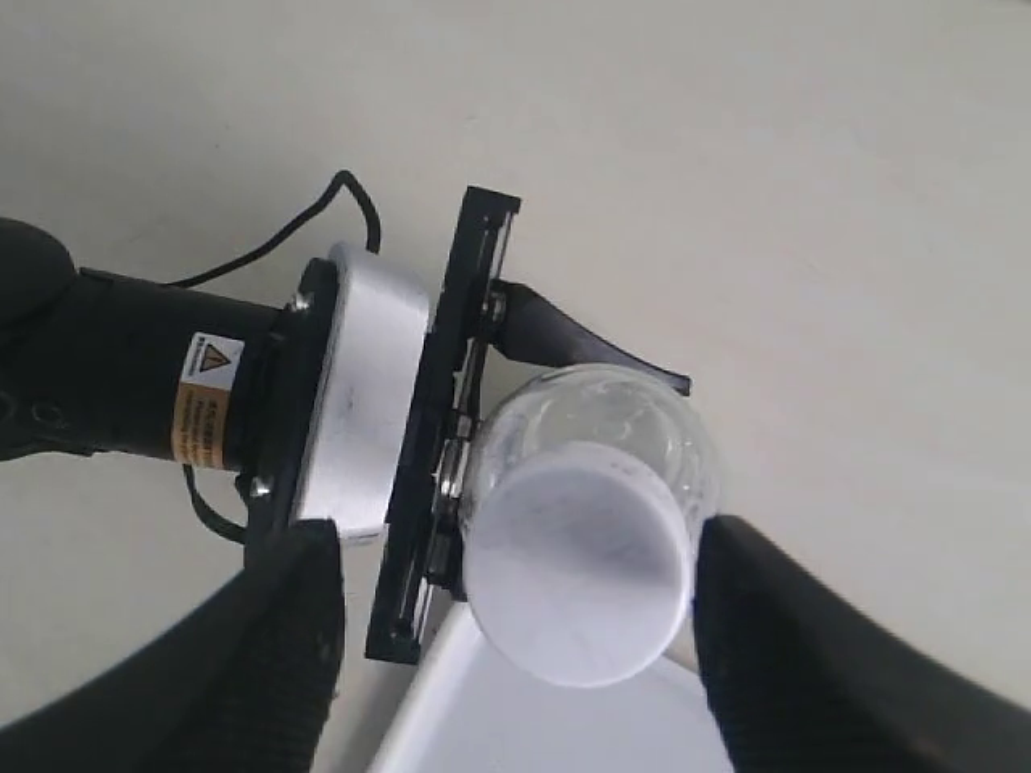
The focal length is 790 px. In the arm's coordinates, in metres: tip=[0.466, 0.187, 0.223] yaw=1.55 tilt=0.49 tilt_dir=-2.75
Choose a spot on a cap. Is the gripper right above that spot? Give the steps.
Cap: pixel (577, 564)
Spot straight below the gripper: (529, 569)
Error right in the picture ≈ 0.007 m
Error up in the picture ≈ 0.001 m
Picture right, in the arm's axes = (cos(yaw), sin(yaw)) = (cos(1.55), sin(1.55)) = (0.021, 1.000)
Picture up, in the arm's axes = (-sin(yaw), cos(yaw)) = (-1.000, 0.021)
Move = error right × picture right + error up × picture up = 0.007 × (0.021, 1.000) + 0.001 × (-1.000, 0.021) = (-0.001, 0.007) m
Target = tip + move = (0.466, 0.187) + (-0.001, 0.007) = (0.465, 0.194) m
Distance to move = √((-0.001)² + 0.007²) = 0.007 m
Lined up (within 0.02 m)? 0.007 < 0.02, so yes
